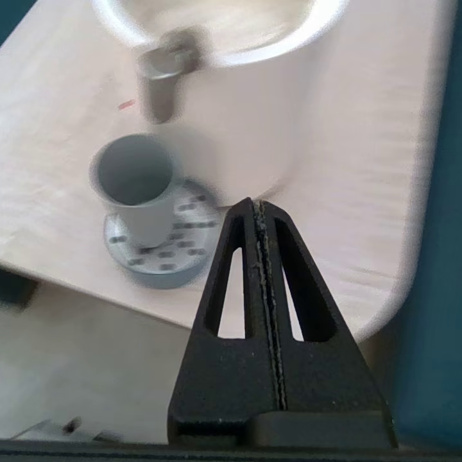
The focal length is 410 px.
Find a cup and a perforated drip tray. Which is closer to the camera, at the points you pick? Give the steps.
Cup: at (135, 165), depth ≈ 38.3 cm
Perforated drip tray: at (163, 267), depth ≈ 43.2 cm
Comparison: 38.3 < 43.2
Closer to the camera: cup
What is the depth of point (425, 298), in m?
0.765
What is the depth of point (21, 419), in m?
1.106
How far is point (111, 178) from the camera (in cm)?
37.1
